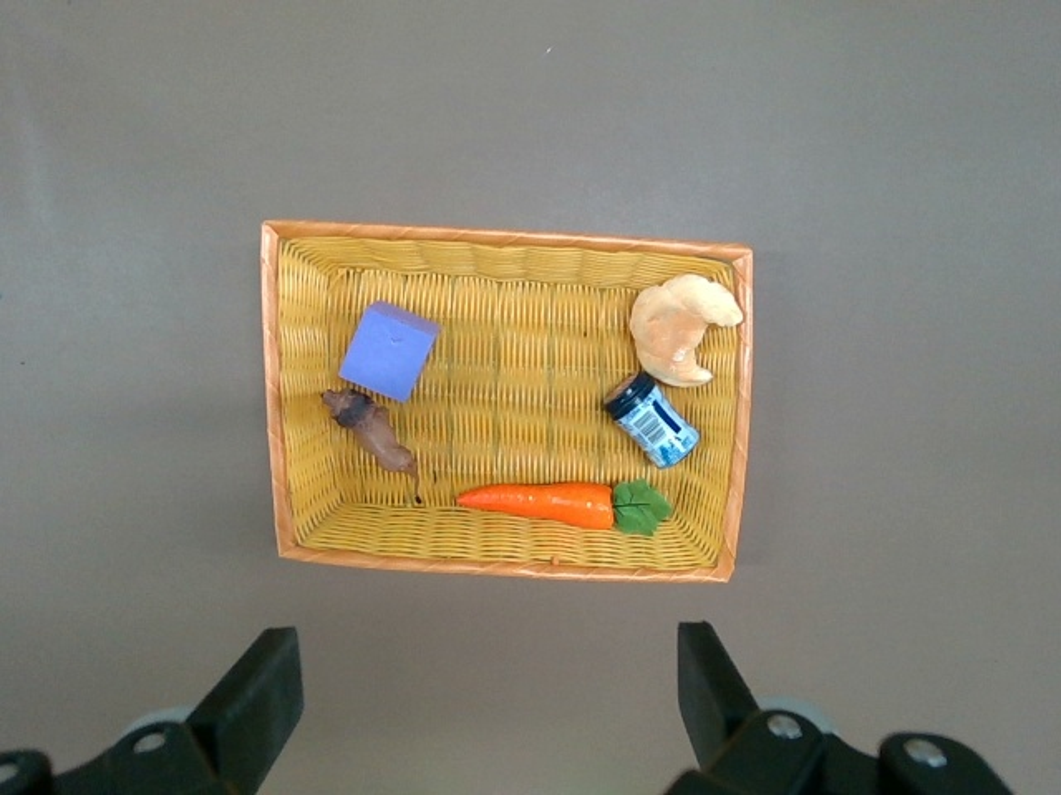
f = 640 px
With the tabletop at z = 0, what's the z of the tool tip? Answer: The drop is 423 mm.
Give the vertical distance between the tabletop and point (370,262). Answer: It's 26 mm up.
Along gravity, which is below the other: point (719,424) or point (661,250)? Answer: Point (719,424) is lower.
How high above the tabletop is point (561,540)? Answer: Its height is 33 mm.
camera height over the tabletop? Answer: The camera is at 576 mm.
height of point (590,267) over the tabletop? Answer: Its height is 39 mm.
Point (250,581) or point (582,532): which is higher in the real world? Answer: Point (582,532) is higher.
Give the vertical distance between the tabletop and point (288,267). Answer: Its height is 58 mm.
